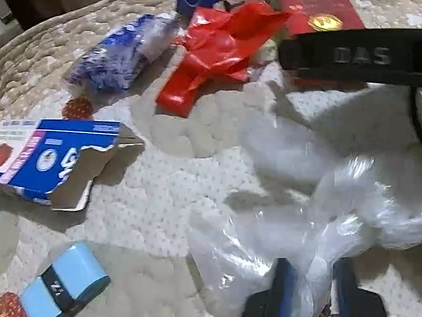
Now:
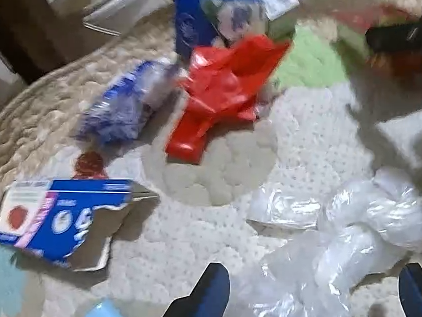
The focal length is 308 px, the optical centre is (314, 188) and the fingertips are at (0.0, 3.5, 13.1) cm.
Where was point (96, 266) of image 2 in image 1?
[74, 208]
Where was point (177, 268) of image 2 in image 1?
[155, 215]
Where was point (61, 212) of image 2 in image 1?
[46, 150]
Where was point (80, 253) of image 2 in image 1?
[61, 191]
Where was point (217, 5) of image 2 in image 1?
out of view
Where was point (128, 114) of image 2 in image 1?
[123, 64]
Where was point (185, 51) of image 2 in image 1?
[185, 11]
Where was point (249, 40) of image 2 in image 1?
[250, 6]
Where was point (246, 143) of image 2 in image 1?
[235, 102]
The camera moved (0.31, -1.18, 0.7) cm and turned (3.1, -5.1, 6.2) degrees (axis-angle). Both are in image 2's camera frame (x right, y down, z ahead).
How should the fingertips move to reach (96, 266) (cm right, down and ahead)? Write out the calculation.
In image 1: (74, 208)
Lens distortion: too large to triangulate
Depth ≈ 14.6 cm
Right of the camera ≈ -13.1 cm
Down from the camera ≈ 4.7 cm
Offset = (right, down, depth) − fingertips = (-13.1, 4.7, 14.6) − (0.0, 3.5, 13.1) = (-13.1, 1.2, 1.5) cm
Is that point where the fingertips would close? no
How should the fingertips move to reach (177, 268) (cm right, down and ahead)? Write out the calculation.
In image 1: (155, 215)
Lens distortion: too large to triangulate
Depth ≈ 15.5 cm
Right of the camera ≈ -7.6 cm
Down from the camera ≈ 4.4 cm
Offset = (right, down, depth) − fingertips = (-7.6, 4.4, 15.5) − (0.0, 3.5, 13.1) = (-7.6, 0.9, 2.4) cm
Is that point where the fingertips would close? no
